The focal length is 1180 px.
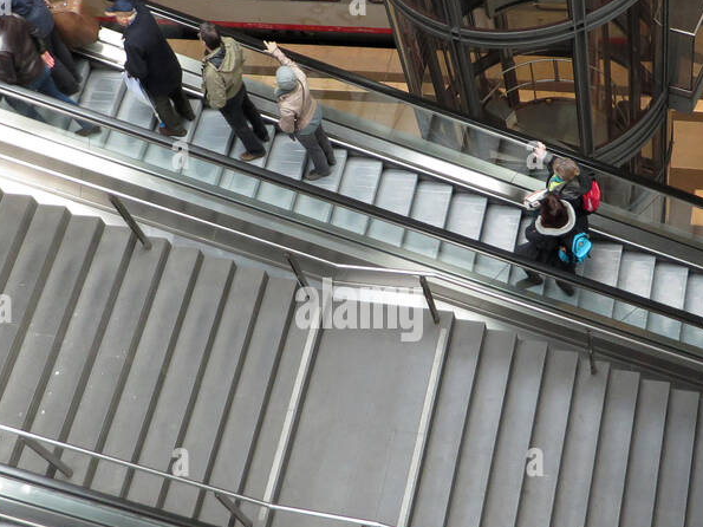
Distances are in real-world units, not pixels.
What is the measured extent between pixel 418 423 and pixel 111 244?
125 inches

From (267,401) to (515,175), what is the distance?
3.49 m

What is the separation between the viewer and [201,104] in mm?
11244

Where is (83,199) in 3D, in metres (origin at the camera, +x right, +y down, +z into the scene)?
(-2.42, -0.57, 10.73)

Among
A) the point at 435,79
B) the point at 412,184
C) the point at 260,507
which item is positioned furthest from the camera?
the point at 435,79

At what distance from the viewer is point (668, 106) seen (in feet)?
48.4

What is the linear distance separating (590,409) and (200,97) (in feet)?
15.2

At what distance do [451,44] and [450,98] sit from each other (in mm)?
1269

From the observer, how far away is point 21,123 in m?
10.3

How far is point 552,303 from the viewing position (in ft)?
34.3

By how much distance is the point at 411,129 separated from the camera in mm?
11527

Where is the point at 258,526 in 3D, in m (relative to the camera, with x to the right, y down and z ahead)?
(-0.75, 2.10, 9.28)

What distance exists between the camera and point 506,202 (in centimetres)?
1175

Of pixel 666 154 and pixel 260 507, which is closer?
pixel 260 507

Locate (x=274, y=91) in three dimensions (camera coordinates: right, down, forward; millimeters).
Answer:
(-730, -1624, 11377)

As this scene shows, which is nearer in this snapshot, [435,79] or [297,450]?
[297,450]

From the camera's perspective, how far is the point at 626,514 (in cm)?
1023

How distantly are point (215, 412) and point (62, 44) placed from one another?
141 inches

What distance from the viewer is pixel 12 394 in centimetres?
971

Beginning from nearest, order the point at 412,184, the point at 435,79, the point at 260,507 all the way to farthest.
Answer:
1. the point at 260,507
2. the point at 412,184
3. the point at 435,79

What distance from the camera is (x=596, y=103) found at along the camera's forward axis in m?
13.8

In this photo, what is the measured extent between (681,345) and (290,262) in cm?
365

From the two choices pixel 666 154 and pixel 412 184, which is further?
pixel 666 154
